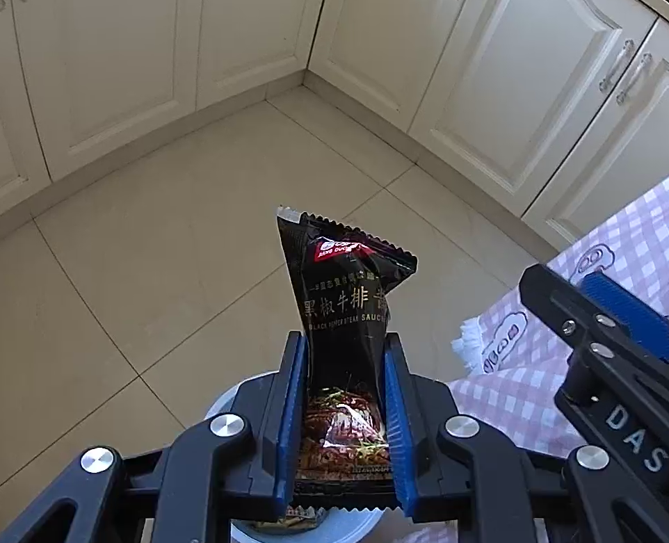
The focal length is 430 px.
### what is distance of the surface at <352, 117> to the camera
Looks like 130.7 cm.

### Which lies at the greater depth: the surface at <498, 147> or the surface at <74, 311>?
Farther: the surface at <498, 147>

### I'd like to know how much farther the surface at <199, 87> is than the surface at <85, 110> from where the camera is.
23.9 cm behind.

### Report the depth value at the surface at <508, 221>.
About 113.9 cm from the camera.

